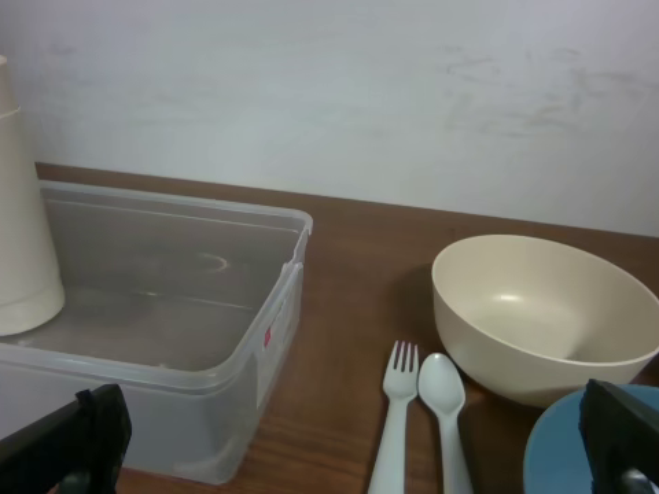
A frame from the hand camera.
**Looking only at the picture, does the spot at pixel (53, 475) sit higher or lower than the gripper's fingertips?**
The spot at pixel (53, 475) is lower in the picture.

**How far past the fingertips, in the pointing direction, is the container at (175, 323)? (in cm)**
Something like 24.7 centimetres.

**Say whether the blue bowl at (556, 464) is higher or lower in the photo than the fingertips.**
In the photo, the blue bowl at (556, 464) appears lower than the fingertips.

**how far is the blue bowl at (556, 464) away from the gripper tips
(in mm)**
It measures 188 millimetres.

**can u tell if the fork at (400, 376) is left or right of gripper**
My answer: right.

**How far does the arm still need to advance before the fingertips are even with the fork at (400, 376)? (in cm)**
Approx. 18.8 centimetres.

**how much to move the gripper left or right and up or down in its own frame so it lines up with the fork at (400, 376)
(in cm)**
It's 4.1 centimetres right and 15.4 centimetres down.

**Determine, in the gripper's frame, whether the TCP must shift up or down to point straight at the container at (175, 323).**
Shift down.

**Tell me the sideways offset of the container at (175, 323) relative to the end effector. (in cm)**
I'd say 14.6 centimetres left.

